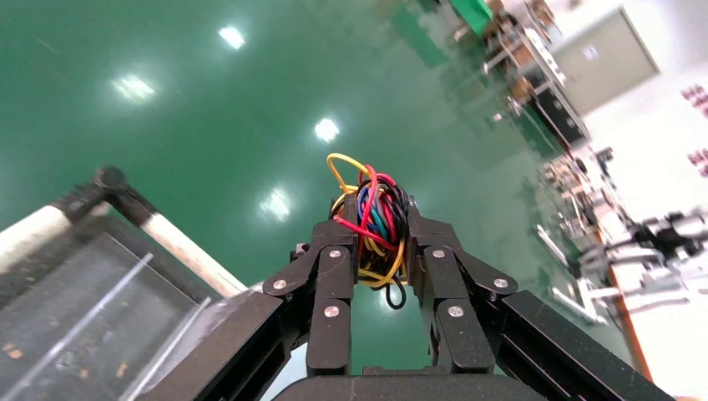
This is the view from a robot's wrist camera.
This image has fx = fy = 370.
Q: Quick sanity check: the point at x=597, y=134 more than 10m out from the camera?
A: no
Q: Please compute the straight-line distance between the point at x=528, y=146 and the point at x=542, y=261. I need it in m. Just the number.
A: 2.76
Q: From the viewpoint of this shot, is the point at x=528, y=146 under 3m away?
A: no
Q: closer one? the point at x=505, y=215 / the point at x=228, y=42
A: point at x=228, y=42
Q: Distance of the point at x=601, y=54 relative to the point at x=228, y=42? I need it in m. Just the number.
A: 7.34
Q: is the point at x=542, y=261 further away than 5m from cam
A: no
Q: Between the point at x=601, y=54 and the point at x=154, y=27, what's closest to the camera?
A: point at x=154, y=27
